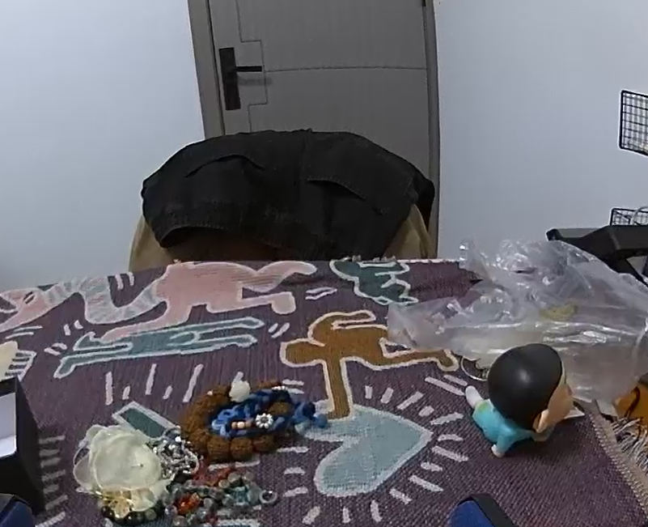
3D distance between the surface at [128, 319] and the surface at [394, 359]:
332 mm.
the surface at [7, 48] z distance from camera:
1515 mm.
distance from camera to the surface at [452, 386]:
448 mm.
